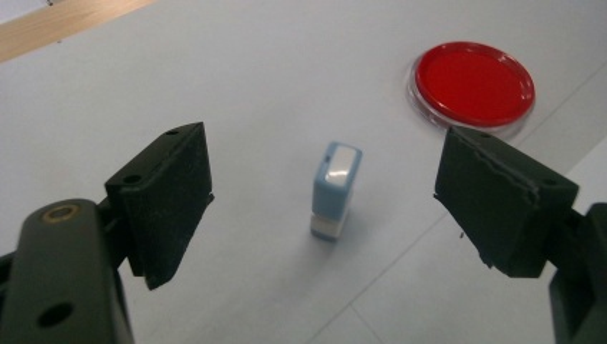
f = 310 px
Side to side, the width of the small blue stamp is about 0.6 in.
Relative to the camera, the small blue stamp sits at a depth of 4.7 in.
